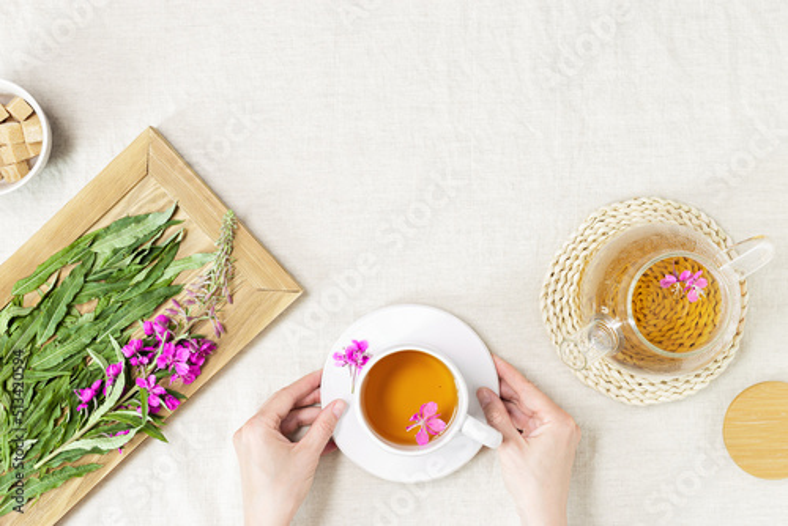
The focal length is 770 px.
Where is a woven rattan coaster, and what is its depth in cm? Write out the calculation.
Location: (569, 300)
Endpoints: (609, 207), (646, 403)
Size in pixels = √((646 - 609)² + (403 - 207)²) = 199 px
Physical size ≈ 17.6 cm
Distance from the camera = focal length × physical size / size in pixels = 770 × 17.6 / 199 = 68.1 cm
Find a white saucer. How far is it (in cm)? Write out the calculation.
Location: (415, 334)
Endpoints: (385, 477), (431, 307)
Size in pixels = √((431 - 385)² + (477 - 307)²) = 176 px
Physical size ≈ 15.5 cm
Distance from the camera = focal length × physical size / size in pixels = 770 × 15.5 / 176 = 67.8 cm
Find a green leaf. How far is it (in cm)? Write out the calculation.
Location: (63, 300)
Endpoints: (37, 344), (92, 254)
Size in pixels = √((92 - 37)² + (344 - 254)²) = 105 px
Physical size ≈ 9.2 cm
Distance from the camera = focal length × physical size / size in pixels = 770 × 9.2 / 105 = 67.5 cm
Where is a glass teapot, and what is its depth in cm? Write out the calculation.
Location: (661, 300)
Endpoints: (560, 347), (773, 249)
Size in pixels = √((773 - 560)² + (347 - 249)²) = 234 px
Physical size ≈ 18.4 cm
Distance from the camera = focal length × physical size / size in pixels = 770 × 18.4 / 234 = 60.5 cm
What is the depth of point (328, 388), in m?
0.68
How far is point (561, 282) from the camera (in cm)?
67.4
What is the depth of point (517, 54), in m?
0.70
